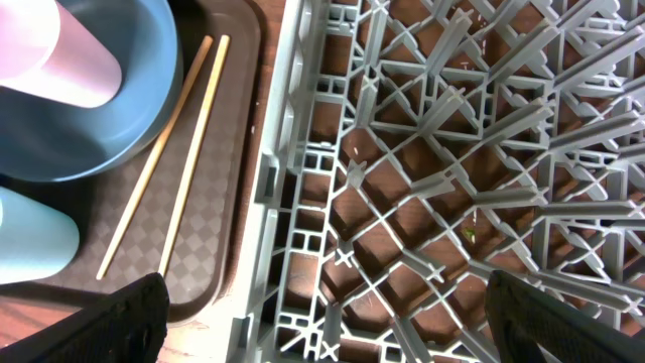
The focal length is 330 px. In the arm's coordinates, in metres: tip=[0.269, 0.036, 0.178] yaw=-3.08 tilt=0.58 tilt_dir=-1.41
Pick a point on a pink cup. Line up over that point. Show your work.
Pink cup: at (58, 66)
Where the gripper would land: (334, 254)
Error right in the image ≈ -0.194 m
Error up in the image ≈ 0.134 m
Image right, in the arm's axes = (cos(yaw), sin(yaw)) = (cos(-3.08), sin(-3.08)) = (-0.998, -0.062)
Image up, in the arm's axes = (-sin(yaw), cos(yaw)) = (0.062, -0.998)
Move = error right * image right + error up * image up = -0.194 * (-0.998, -0.062) + 0.134 * (0.062, -0.998) = (0.202, -0.122) m
Target = tip + move = (0.269, 0.036) + (0.202, -0.122) = (0.471, -0.086) m
Distance to move = sqrt(0.202^2 + (-0.122)^2) = 0.236 m
Lined up before moving (within 0.02 m)? 0.236 >= 0.02, so no
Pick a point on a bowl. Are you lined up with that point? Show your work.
Bowl: at (66, 141)
Where the gripper would land: (334, 254)
Error right in the image ≈ -0.250 m
Error up in the image ≈ 0.100 m
Image right, in the arm's axes = (cos(yaw), sin(yaw)) = (cos(-3.08), sin(-3.08)) = (-0.998, -0.062)
Image up, in the arm's axes = (-sin(yaw), cos(yaw)) = (0.062, -0.998)
Move = error right * image right + error up * image up = -0.250 * (-0.998, -0.062) + 0.100 * (0.062, -0.998) = (0.256, -0.084) m
Target = tip + move = (0.269, 0.036) + (0.256, -0.084) = (0.525, -0.048) m
Distance to move = sqrt(0.256^2 + (-0.084)^2) = 0.269 m
Lined up (within 0.02 m)? 0.269 >= 0.02, so no
